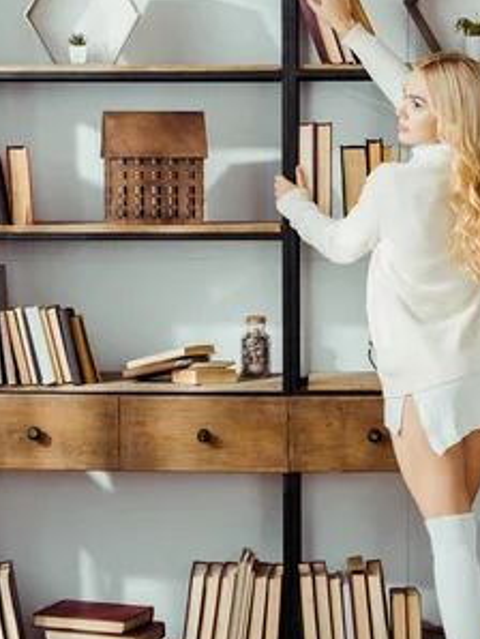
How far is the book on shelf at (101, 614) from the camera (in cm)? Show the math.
Opposite edges: (35, 612), (153, 620)
Real size ≈ 34.8 cm
Apparent size = √((153 - 35)² + (620 - 612)²) = 118 px
Focal length ≈ 1740 px
Distance = focal length · real size / apparent size = 1740 · 34.8 / 118 = 513.2 cm
